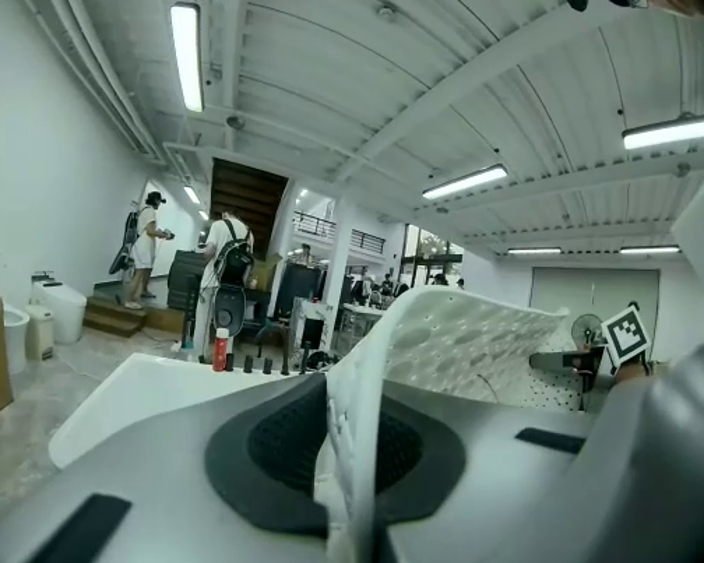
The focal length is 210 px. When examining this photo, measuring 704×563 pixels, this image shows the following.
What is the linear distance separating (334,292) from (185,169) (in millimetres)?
3268

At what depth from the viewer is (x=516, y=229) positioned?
379.6 cm

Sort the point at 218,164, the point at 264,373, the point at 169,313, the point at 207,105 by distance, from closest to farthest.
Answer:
the point at 264,373 → the point at 207,105 → the point at 169,313 → the point at 218,164

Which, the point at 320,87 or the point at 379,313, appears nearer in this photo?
the point at 320,87

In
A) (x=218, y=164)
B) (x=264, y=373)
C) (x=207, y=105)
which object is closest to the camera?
(x=264, y=373)

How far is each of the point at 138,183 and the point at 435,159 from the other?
178.14 inches

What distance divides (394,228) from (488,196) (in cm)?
349.8

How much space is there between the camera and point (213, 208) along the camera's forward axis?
324.9 centimetres

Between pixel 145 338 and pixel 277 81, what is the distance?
3.10 m

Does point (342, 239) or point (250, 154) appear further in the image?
point (342, 239)

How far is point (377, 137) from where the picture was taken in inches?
81.08

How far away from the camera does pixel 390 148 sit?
2352 mm

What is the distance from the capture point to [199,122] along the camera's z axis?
1.85 metres

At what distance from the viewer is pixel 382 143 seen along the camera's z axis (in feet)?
6.64

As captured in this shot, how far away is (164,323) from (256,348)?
1.29 m

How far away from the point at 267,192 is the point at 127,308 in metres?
2.85

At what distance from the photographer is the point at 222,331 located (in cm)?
85.4

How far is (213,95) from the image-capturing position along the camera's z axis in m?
1.45

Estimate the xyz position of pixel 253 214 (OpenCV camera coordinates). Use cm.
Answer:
(-185.4, -128.4, 360.7)

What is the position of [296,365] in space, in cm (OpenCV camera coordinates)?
(-62.0, 98.2, 230.0)

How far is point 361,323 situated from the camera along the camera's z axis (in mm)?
3595

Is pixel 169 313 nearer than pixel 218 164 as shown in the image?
Yes

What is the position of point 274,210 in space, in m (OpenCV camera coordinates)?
(-1.423, -1.335, 3.610)
